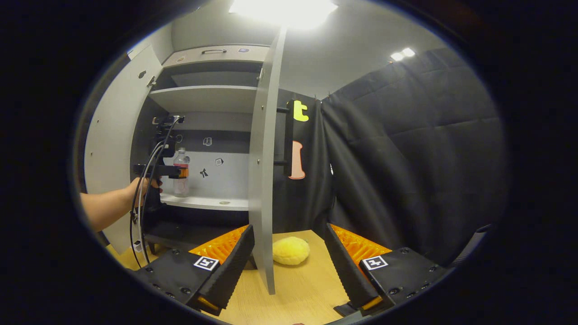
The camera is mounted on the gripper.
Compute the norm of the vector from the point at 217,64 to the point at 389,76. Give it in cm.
About 100.8cm
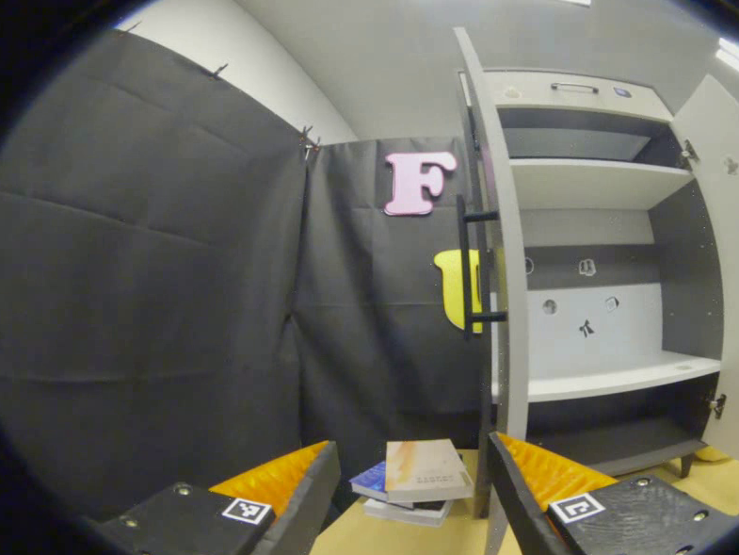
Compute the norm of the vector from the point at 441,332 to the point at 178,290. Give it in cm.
About 83.5cm
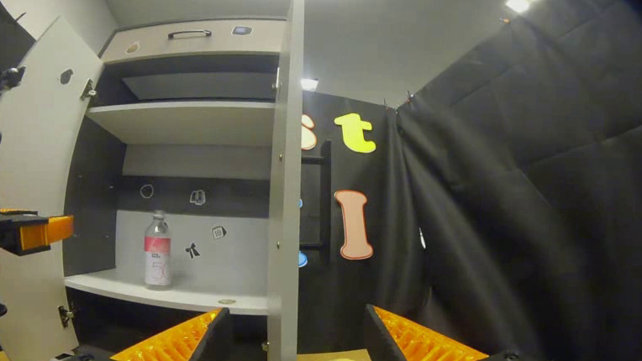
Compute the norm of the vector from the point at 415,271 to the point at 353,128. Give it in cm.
About 80.2cm
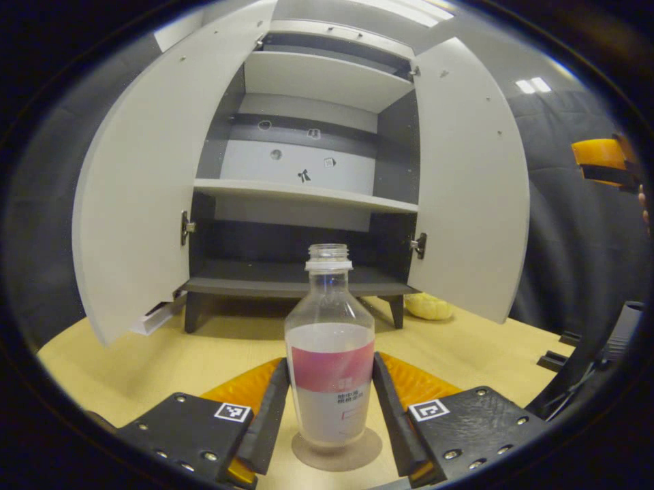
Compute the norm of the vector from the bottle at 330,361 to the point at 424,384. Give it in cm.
About 5.5cm
